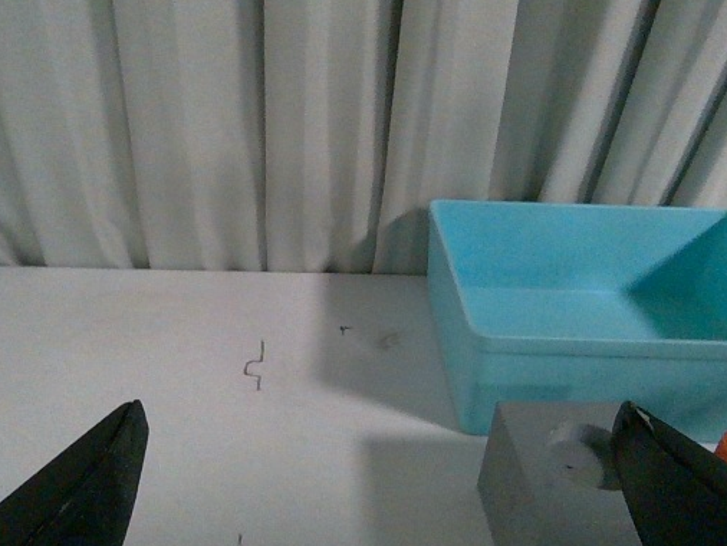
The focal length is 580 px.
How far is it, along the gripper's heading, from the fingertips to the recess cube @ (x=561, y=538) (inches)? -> Around 4.4 in.
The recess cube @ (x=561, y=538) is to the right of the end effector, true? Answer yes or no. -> Yes.
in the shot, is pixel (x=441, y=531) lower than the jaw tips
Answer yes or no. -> Yes.
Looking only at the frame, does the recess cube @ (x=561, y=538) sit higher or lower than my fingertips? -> Lower.
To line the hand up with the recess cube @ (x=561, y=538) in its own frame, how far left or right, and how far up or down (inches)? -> 4.6 in to the right and 7.4 in down.
